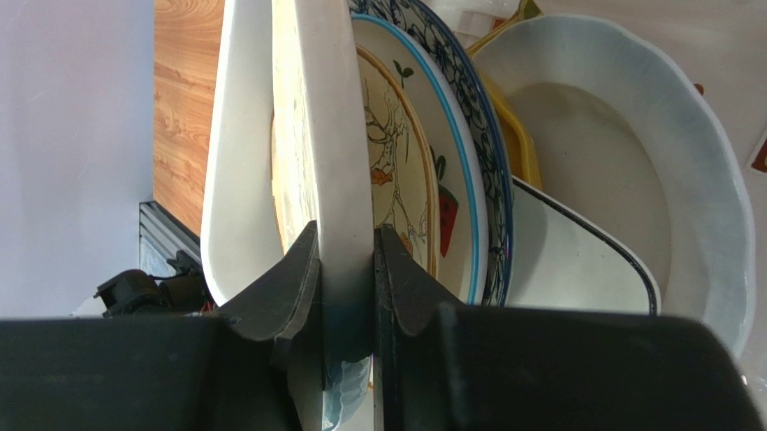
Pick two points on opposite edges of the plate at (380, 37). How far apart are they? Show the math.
Physical size ≈ 12.5 cm
Edge pixels: (392, 25), (481, 291)
Apparent size = √((481 − 392)² + (291 − 25)²) = 280 px
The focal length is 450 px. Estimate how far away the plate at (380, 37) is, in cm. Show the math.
Distance = focal length × physical size ÷ apparent size = 450 × 12.5 ÷ 280 = 20.1 cm
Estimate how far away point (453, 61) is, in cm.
18.4
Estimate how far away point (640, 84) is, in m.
0.17
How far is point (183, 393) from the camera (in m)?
0.03
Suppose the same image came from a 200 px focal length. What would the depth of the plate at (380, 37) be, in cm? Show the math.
Distance = focal length × physical size ÷ apparent size = 200 × 12.5 ÷ 280 = 8.9 cm
